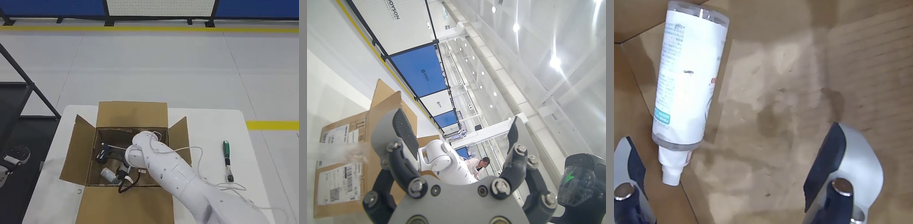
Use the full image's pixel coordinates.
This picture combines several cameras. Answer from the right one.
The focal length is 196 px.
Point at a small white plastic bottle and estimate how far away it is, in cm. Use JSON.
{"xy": [688, 78], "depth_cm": 13.3}
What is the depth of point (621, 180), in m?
0.09
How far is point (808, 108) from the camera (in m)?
0.15
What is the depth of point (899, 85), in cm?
13.2
